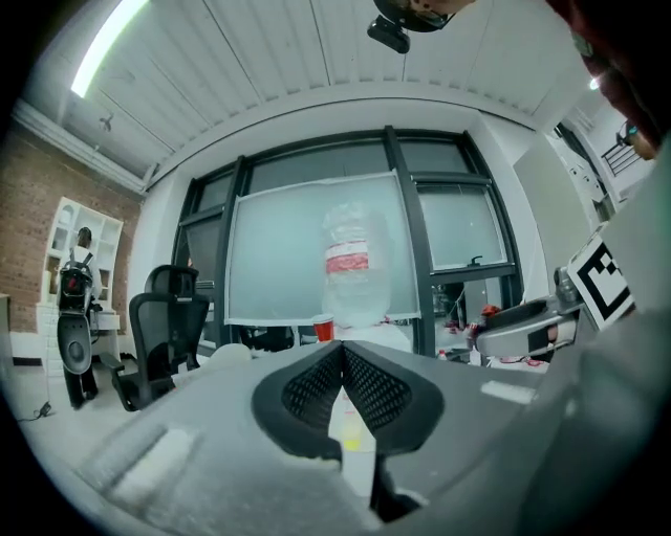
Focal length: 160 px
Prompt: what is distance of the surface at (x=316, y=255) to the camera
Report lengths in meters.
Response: 1.226 meters

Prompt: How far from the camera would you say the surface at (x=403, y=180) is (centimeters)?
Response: 112.7 centimeters

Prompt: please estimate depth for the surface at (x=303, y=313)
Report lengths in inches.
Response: 46.1 inches

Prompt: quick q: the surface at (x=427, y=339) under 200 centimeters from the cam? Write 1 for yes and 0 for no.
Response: 1

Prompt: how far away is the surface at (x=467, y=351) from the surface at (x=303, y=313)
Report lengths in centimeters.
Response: 142.2 centimeters

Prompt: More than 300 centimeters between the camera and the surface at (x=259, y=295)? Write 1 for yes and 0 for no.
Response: 0

